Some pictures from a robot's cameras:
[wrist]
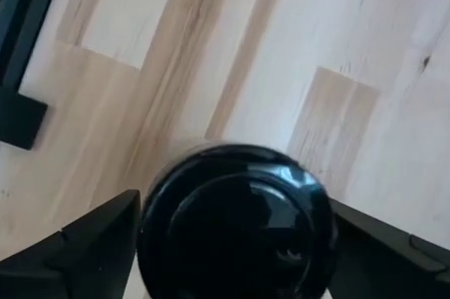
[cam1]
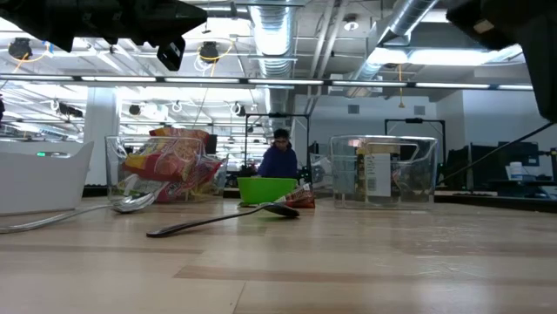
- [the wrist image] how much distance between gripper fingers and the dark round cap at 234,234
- 3.8 cm
